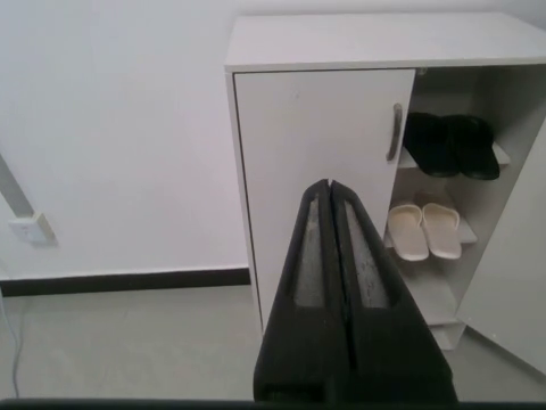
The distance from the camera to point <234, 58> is 467 millimeters.
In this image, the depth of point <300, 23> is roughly 617 millimeters.
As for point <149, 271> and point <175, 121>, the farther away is point <149, 271>.
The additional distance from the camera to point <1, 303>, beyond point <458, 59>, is 640 millimeters.
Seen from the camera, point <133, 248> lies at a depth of 1033 millimeters.
